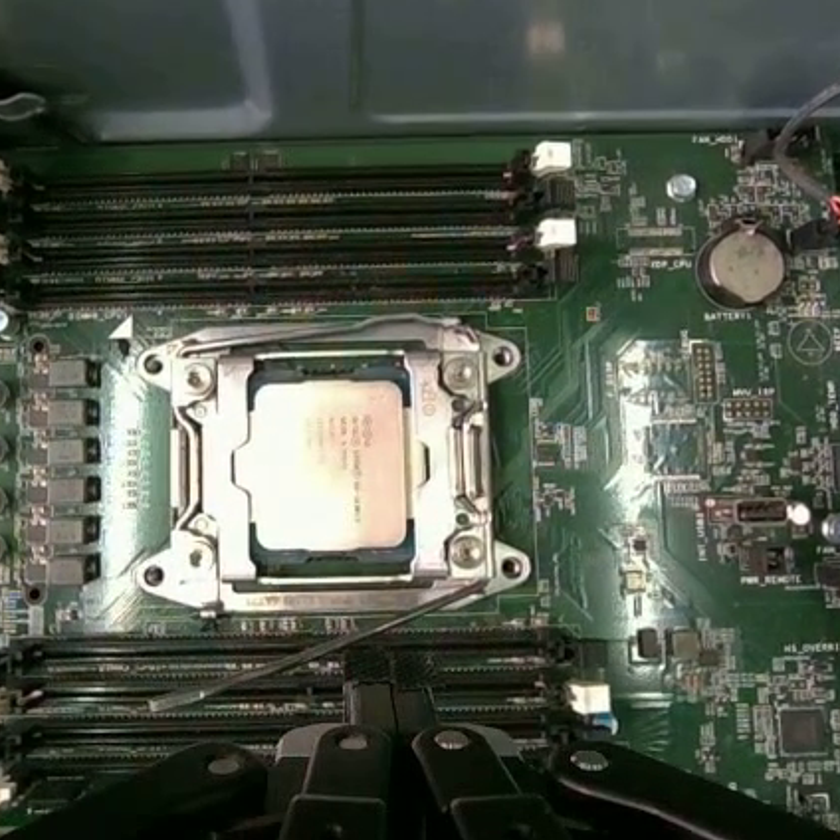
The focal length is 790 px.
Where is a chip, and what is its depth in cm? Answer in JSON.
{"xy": [803, 726], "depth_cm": 20.2}
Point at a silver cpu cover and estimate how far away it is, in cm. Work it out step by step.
Pixel: (349, 468)
Edges: (174, 473), (488, 459)
Size in pixels = sqrt((488 - 174)**2 + (473 - 459)**2) = 314 px
Real size ~ 8.2 cm
Depth = focal length * real size / size in pixels = 790 * 8.2 / 314 = 20.6 cm
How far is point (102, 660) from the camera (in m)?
0.202
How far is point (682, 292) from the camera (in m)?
0.214
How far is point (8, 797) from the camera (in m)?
0.193
